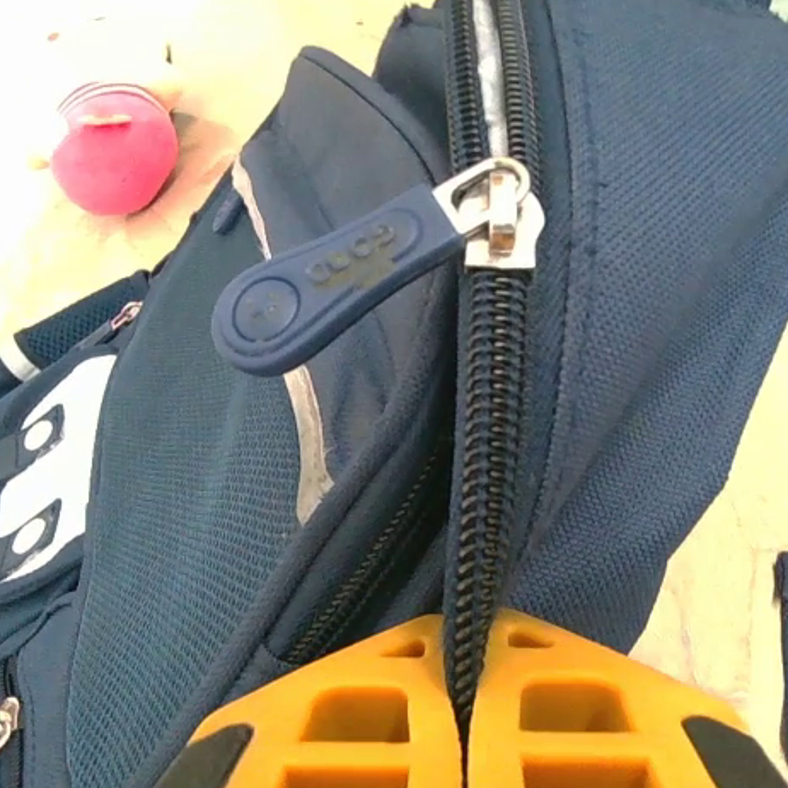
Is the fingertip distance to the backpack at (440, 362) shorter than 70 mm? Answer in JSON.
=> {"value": true}
